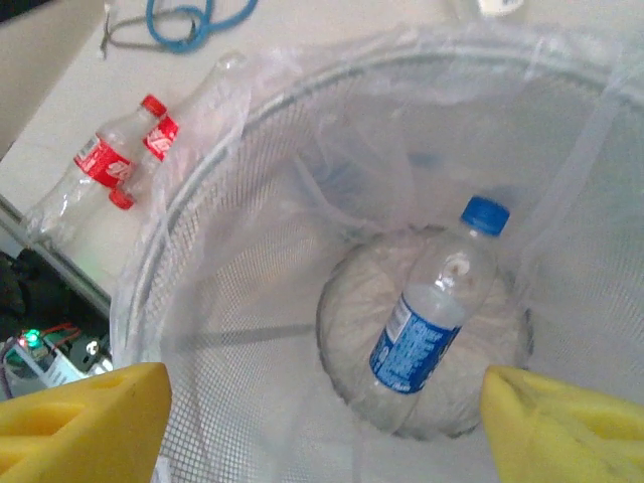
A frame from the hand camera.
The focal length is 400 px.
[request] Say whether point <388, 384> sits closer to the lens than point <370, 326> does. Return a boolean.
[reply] True
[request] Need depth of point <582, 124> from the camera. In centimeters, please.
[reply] Approximately 16.8 centimeters
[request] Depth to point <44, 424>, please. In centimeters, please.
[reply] Approximately 7.3 centimeters
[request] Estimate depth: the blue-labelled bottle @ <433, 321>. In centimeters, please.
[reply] Approximately 30.4 centimeters
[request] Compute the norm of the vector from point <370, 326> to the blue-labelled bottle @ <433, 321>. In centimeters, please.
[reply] Approximately 13.0 centimeters
